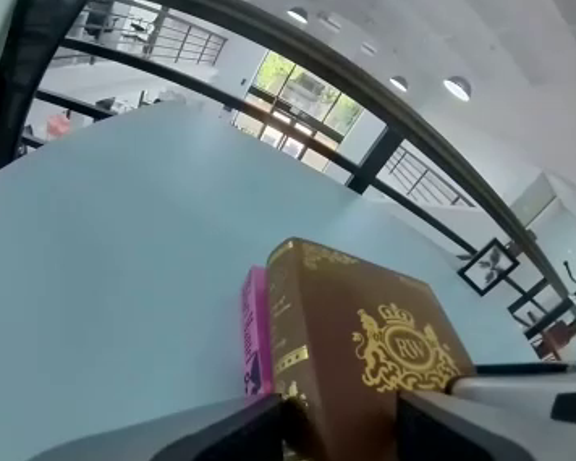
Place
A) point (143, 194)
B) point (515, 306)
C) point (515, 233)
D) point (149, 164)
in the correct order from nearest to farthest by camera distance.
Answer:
point (143, 194), point (149, 164), point (515, 233), point (515, 306)

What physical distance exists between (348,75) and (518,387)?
70.1 centimetres

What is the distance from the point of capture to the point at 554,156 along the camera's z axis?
2.23 metres

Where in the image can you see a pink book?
[254, 329]

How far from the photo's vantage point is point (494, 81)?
131.38 inches

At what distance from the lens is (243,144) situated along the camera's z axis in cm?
51.4

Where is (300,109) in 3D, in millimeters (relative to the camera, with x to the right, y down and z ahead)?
(241, -3234, 6365)

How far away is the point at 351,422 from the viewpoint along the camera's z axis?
8.8 cm

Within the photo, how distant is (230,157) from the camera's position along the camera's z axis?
0.43 metres

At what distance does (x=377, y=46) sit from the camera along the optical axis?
468.7cm

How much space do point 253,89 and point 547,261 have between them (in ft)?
22.74

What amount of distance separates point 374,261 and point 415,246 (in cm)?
25.2

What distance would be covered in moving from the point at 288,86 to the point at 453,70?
152.09 inches

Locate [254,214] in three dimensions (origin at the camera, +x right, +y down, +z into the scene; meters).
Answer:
(-0.044, -0.022, 0.329)

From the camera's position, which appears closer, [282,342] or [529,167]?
[282,342]

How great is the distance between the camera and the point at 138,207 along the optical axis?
0.24 meters

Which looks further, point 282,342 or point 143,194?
point 143,194

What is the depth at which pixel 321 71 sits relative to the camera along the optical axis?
0.59 meters
